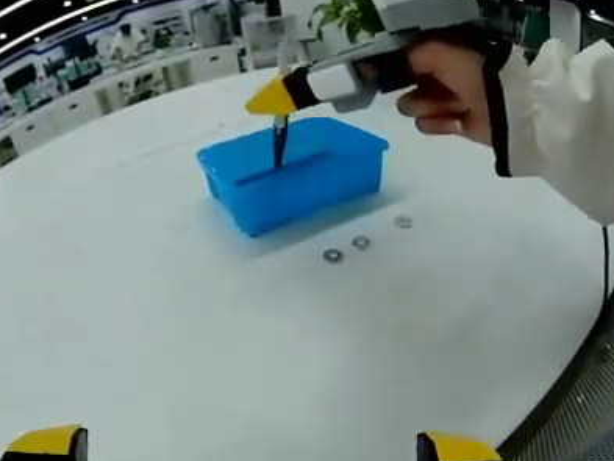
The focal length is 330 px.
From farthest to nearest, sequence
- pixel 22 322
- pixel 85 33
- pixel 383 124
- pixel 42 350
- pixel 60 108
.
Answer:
1. pixel 85 33
2. pixel 60 108
3. pixel 383 124
4. pixel 22 322
5. pixel 42 350

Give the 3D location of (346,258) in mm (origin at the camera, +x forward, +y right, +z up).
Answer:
(264, 32, -22)

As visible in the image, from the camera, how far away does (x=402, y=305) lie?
222 millimetres

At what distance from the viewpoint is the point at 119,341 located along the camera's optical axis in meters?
0.203

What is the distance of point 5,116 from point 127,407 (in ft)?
19.665

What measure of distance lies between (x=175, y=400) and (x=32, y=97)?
585.3cm

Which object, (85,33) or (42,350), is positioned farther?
(85,33)

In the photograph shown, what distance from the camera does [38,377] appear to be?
0.561ft

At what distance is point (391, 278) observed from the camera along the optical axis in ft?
0.798

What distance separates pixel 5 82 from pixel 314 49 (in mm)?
4779

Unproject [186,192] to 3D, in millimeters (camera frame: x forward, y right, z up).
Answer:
(369, -140, 47)

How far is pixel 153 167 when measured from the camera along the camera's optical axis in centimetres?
44.6

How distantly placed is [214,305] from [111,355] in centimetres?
8.7

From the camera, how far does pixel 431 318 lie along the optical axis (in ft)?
0.696

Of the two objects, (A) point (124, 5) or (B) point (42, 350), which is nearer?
(B) point (42, 350)

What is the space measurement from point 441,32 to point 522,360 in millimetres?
209

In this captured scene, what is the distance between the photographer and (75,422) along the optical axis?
0.147m

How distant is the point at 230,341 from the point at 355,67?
192 millimetres

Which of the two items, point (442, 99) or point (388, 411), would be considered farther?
point (442, 99)

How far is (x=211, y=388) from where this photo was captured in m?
0.176

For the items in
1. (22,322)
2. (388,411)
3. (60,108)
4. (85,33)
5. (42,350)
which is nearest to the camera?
(388,411)

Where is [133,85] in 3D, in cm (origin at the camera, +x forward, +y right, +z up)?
(357.2, -214.3, 198.1)

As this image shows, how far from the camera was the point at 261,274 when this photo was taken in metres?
0.253
